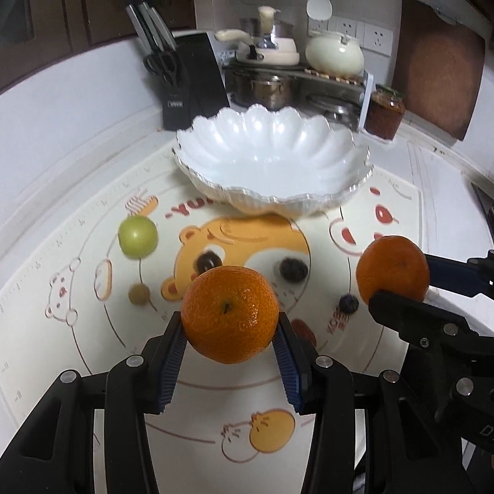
Q: If you spun the picture half a turn, which of the green fruit near [138, 237] or the red jar would sit lower in the frame?
A: The red jar
Q: If this image were split down the middle into two tiles, which tile would hold the blueberry, right or left?
A: Right
Q: Towing the black knife block near [190, 81] and the blueberry away from the lens together, is the blueberry the trailing one?
A: Yes
Q: If the image were spun half a turn in its own plane, would the small brown fruit near [139, 293] lie to the right or left of the blueberry?
A: Right
Q: In an unaltered print of this photo, which half, left or right, should you tell a friend to check for the part of the rack near [363, 102]?
A: Right
Q: If I put my fingers on the right side of the red jar, from the camera's view, are they between the red jar and the small brown fruit near [139, 293]?
A: No
